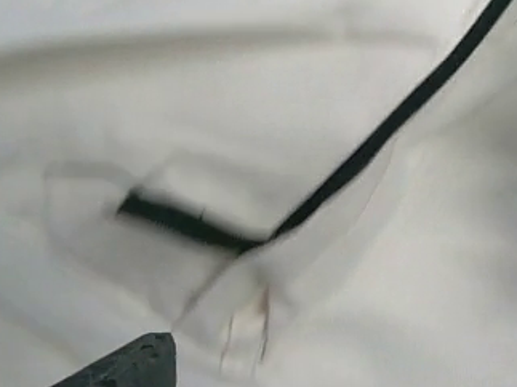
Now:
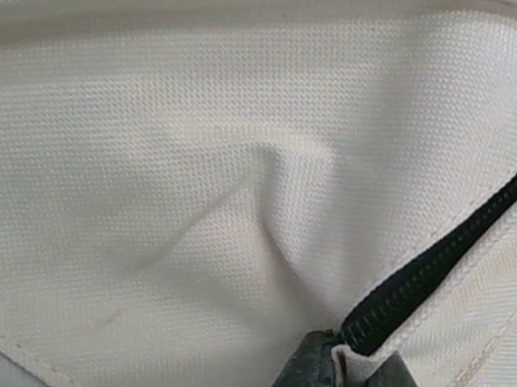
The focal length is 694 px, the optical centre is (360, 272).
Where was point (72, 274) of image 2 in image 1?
[72, 215]
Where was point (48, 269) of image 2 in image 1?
[57, 213]
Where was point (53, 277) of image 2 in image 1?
[60, 218]
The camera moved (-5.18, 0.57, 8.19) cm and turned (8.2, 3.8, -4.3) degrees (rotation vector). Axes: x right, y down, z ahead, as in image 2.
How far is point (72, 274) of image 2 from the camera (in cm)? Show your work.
Same point in image 1: (72, 215)
Lens distortion: small
Without the rotation = (72, 215) rotated by (-8.2, -3.8, 4.3) degrees = (19, 290)
Parallax in x = 19 - 72 = -53 px
Pixels from centre = 19 - 360 = -341 px
Depth = (focal length * move right - pixels from centre * move ahead) / parallax = (694 * (-5.18) - (-341) * 8.19) / (-53) = (-3594.92 - (-2792.79)) / (-53) = -802.13 / (-53) = 15.1 cm
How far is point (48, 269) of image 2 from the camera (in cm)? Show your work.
Same point in image 1: (57, 213)
Lens distortion: small
Without the rotation = (57, 213) rotated by (-8.2, -3.8, 4.3) degrees = (4, 287)
Parallax in x = 4 - 48 = -44 px
Pixels from centre = 4 - 360 = -356 px
Depth = (focal length * move right - pixels from centre * move ahead) / parallax = (694 * (-5.18) - (-356) * 8.19) / (-44) = (-3594.92 - (-2915.64)) / (-44) = -679.28 / (-44) = 15.4 cm
